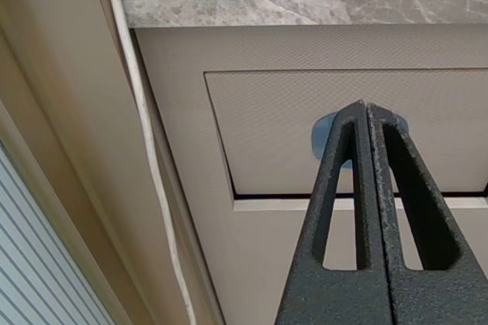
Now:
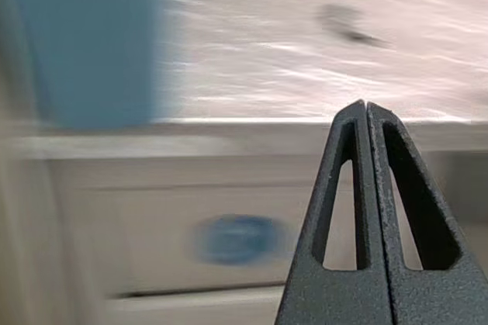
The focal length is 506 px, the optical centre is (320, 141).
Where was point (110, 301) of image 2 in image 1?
[233, 197]
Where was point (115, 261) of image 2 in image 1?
[236, 154]
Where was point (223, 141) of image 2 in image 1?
out of view
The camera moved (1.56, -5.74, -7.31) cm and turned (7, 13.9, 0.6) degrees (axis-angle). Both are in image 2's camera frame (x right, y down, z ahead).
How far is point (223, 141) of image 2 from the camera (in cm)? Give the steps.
In image 1: out of view, so can't triangulate
Depth by eye ≈ 43.4 cm
